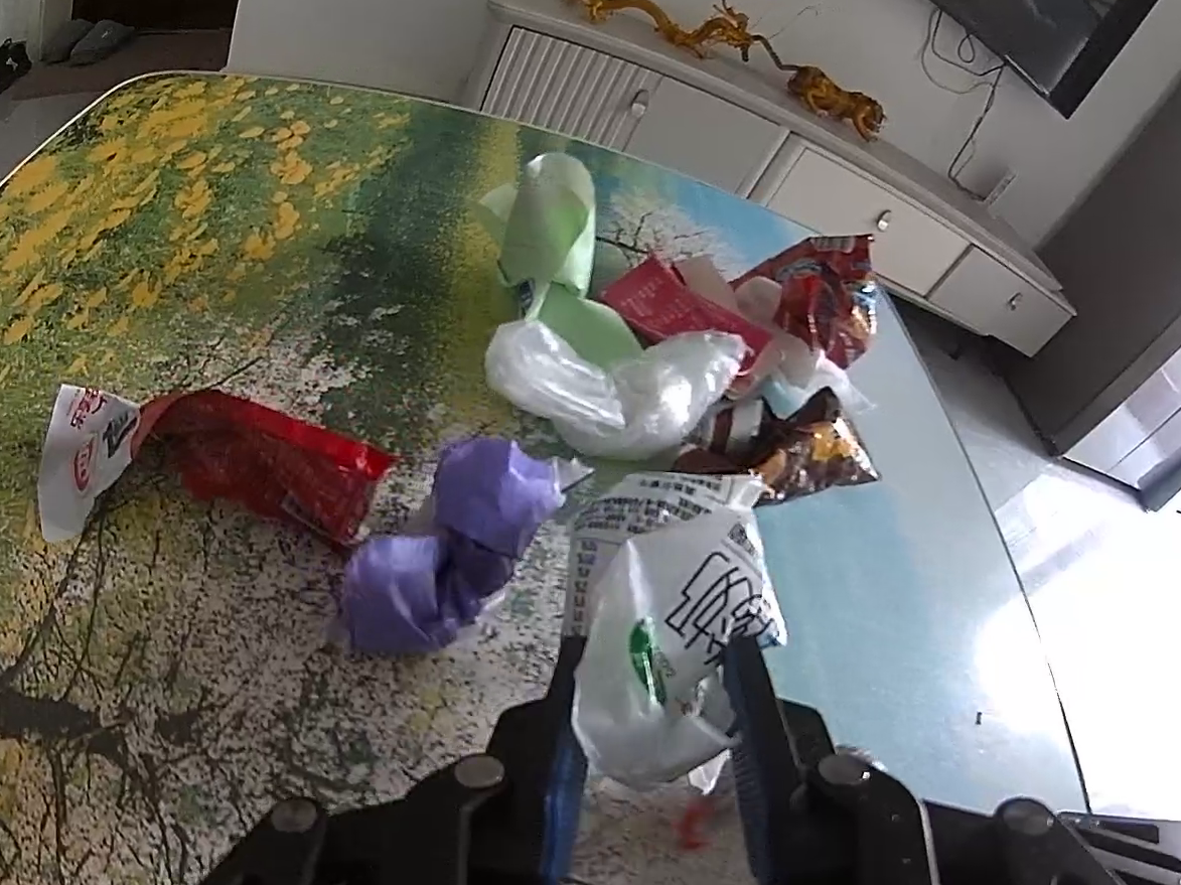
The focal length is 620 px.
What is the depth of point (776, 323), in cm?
25.4
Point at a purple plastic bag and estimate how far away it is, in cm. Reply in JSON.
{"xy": [460, 560], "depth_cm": 14.3}
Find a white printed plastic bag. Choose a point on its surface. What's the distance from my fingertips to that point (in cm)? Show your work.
Where the fingertips would meet: pixel (660, 653), depth ≈ 13.1 cm
White printed plastic bag: pixel (682, 650), depth ≈ 11.7 cm
Ahead = object depth − fingertip depth = 11.7 − 13.1 = -1.4 cm
Right of the fingertips ≈ 0.4 cm
Down from the fingertips ≈ -0.4 cm
Total distance = √(ahead² + right² + down²) = √((-1.4)² + 0.4² + (-0.4)²) = 1.5 cm
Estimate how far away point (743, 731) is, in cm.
9.6
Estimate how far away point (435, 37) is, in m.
0.993
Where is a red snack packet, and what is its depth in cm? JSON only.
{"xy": [269, 459], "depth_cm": 13.2}
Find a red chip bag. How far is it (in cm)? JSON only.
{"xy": [823, 298], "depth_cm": 26.0}
